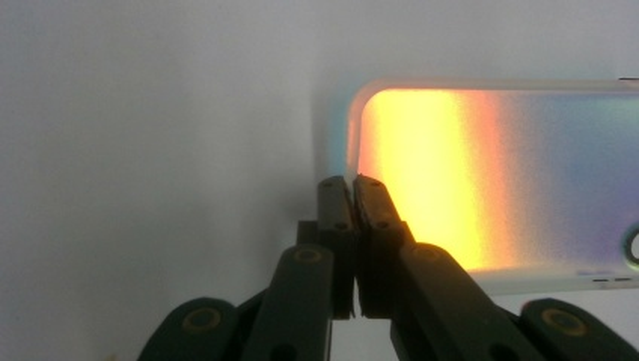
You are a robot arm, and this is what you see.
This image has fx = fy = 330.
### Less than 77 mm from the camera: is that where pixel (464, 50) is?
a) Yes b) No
b

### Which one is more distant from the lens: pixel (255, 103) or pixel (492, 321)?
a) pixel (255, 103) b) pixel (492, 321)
a

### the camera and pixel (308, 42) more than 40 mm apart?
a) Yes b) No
a

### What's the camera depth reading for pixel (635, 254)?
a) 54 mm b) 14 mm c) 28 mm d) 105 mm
d

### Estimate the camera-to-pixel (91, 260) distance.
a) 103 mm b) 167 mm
a

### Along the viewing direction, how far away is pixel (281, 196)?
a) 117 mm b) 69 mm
a

